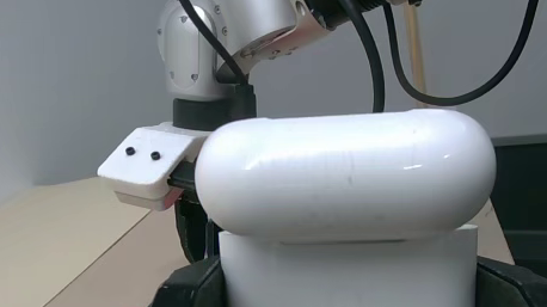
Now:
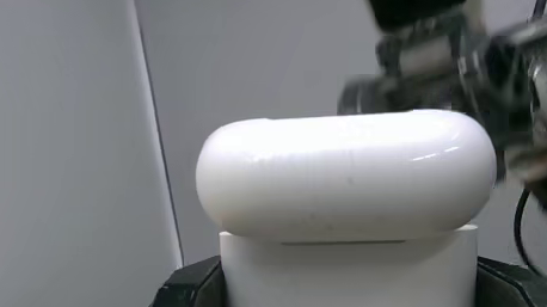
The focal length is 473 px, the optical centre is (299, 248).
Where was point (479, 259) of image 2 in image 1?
on the gripper
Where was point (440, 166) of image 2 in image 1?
moved
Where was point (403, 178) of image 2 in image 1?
moved
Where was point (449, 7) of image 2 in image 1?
out of view
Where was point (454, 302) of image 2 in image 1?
moved
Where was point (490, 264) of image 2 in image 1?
on the gripper
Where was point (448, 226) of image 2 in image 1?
on the gripper
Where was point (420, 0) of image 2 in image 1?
out of view
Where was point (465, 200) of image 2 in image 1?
on the gripper
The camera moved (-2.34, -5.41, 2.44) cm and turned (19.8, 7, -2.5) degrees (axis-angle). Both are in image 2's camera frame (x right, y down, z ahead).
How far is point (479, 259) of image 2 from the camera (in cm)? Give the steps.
Match in image 1: it moves with the camera, so can't triangulate
Depth ≈ 9.1 cm
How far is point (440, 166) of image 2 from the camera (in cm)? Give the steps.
Match in image 1: it moved, so can't triangulate
Depth ≈ 7.4 cm
